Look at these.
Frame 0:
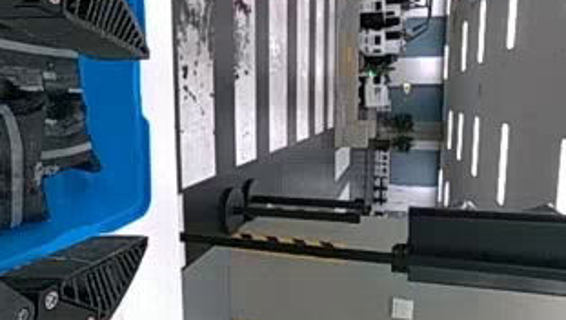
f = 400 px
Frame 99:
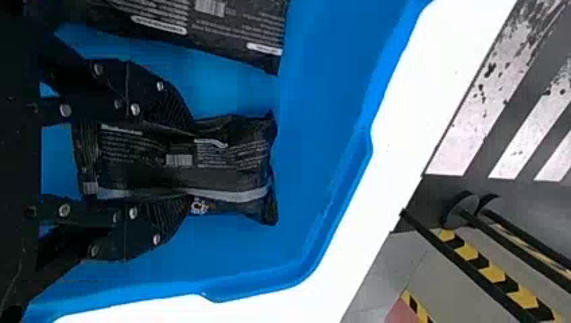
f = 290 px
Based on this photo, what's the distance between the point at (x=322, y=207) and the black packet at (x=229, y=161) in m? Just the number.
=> 0.07
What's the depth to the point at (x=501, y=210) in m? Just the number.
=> 2.45
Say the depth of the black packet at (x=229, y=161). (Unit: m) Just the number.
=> 0.18
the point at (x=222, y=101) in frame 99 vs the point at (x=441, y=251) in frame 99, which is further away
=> point at (x=441, y=251) in frame 99
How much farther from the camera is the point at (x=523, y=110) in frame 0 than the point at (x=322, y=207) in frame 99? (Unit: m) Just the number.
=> 4.81
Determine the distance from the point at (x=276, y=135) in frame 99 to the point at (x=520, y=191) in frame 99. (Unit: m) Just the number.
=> 2.99
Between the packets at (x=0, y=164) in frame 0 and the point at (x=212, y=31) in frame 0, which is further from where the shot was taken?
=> point at (x=212, y=31) in frame 0
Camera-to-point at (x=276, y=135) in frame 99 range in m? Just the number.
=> 0.23
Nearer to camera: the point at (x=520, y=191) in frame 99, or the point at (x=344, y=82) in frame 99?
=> point at (x=344, y=82) in frame 99
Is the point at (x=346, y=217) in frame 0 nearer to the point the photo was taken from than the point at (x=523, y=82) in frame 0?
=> yes
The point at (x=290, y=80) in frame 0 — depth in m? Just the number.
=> 4.04
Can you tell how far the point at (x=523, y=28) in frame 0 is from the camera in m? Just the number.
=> 5.10
